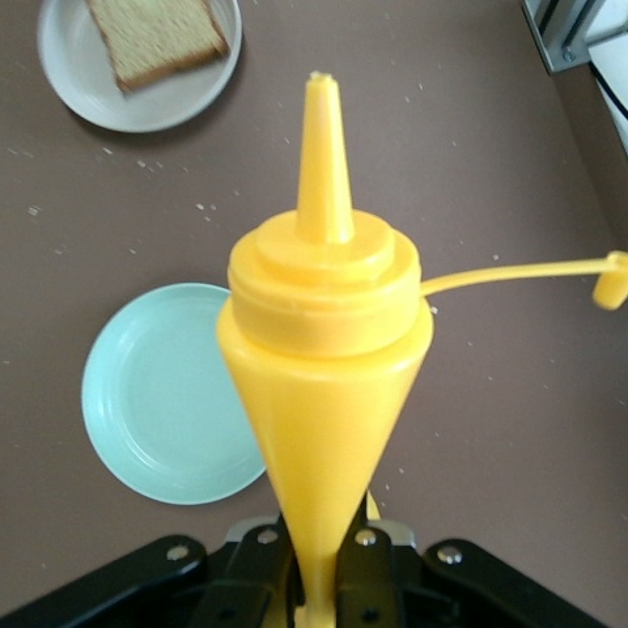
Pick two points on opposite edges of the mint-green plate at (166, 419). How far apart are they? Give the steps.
Real size ≈ 19.3 cm
Edges: (143, 295), (187, 503)
Apparent size = sqrt((187 - 143)^2 + (503 - 295)^2) = 213 px
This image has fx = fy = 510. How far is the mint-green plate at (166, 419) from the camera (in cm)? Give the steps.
Depth = focal length * real size / apparent size = 510 * 19.3 / 213 = 46.2 cm
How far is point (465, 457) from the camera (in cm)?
46.3
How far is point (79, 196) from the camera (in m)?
0.503
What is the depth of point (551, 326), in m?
0.471
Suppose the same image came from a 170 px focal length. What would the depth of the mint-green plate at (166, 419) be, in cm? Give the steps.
Depth = focal length * real size / apparent size = 170 * 19.3 / 213 = 15.4 cm
